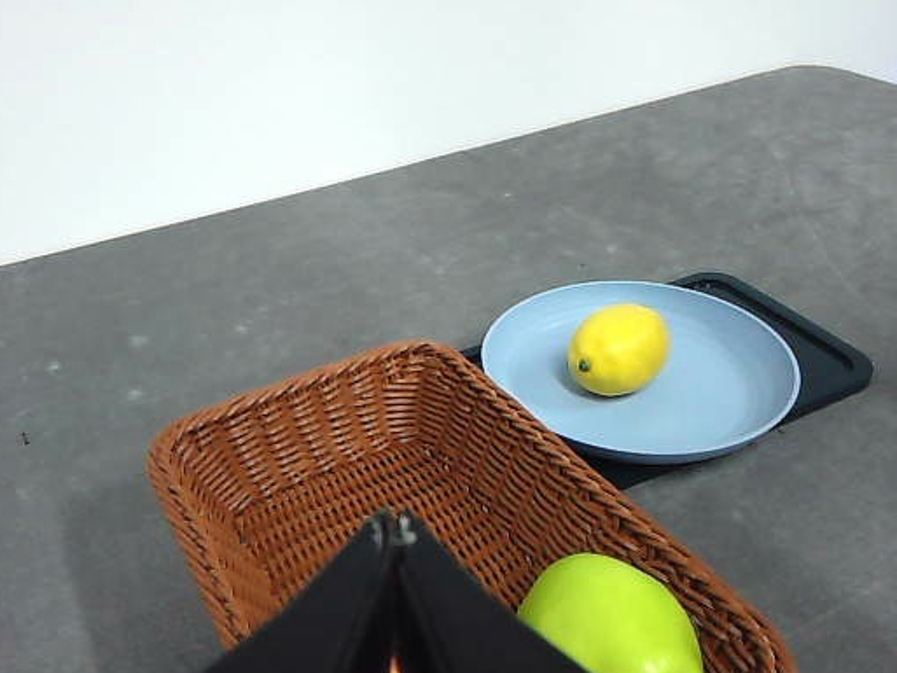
Q: How wide do my fingers need to spread to hold the lemon?
A: 6.3 cm
Q: How far are the lemon @ (x=619, y=350) and the basket @ (x=347, y=448) from each other?
A: 18.2 cm
Q: The basket and the green apple: which is further from the camera?
A: the basket
